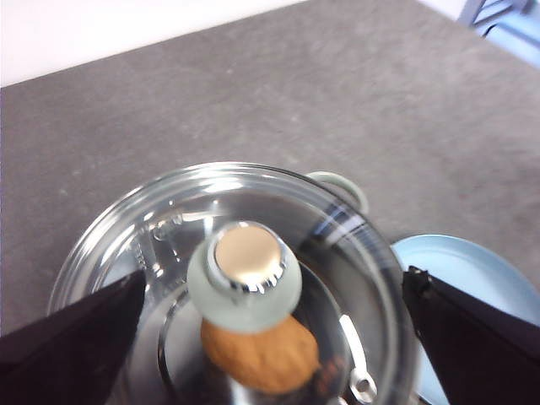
Operator: What is the depth gap between the gripper fingertips and the lid at column 268, row 278, along the approach direction only in inches? A rough figure will do.
Robot: around 3 inches
